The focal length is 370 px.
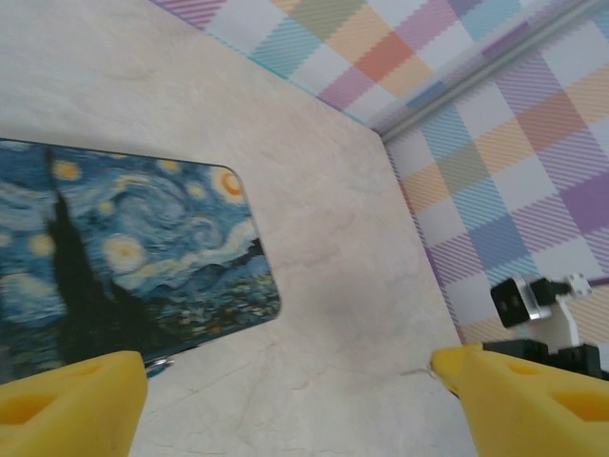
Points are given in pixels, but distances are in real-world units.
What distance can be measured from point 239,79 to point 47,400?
20.44 inches

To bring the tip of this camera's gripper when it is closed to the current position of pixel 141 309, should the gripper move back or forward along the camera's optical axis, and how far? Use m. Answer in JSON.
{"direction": "forward", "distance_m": 0.112}

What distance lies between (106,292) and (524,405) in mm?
191

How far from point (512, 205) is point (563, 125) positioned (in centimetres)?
16.9

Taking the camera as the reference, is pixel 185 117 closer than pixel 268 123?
Yes

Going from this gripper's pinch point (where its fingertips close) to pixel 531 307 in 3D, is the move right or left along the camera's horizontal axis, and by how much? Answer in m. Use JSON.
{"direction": "right", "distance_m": 0.198}

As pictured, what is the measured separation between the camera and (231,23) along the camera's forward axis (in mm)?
535

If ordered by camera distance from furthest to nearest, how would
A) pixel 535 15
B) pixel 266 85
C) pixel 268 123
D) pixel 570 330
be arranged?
pixel 535 15 > pixel 266 85 > pixel 268 123 > pixel 570 330

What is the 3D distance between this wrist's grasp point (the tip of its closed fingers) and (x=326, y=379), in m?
0.329

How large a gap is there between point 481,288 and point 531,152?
0.283 meters

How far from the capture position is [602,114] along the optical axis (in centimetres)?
65.2

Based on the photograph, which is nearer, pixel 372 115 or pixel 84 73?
pixel 84 73

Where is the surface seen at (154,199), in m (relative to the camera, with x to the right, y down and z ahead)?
(-0.093, -0.020, 0.241)

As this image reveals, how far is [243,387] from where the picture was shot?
0.317 meters

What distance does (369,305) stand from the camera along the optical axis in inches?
20.59

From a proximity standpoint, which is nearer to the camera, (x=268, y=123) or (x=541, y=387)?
(x=541, y=387)

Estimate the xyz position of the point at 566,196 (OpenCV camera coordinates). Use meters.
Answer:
(0.488, -0.060, 0.675)

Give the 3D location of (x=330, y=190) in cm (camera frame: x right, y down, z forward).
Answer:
(4.9, -6.0, 58.2)

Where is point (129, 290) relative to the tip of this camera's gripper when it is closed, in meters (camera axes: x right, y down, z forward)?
(-0.094, -0.002, 0.111)

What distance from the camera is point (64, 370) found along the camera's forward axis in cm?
7.8

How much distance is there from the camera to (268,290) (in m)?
0.283

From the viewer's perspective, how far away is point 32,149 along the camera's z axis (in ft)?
0.646

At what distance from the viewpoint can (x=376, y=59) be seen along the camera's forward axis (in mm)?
686

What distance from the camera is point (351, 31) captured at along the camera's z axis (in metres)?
0.612

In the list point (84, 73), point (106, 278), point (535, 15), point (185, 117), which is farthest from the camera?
point (535, 15)

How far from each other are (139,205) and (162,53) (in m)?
0.278
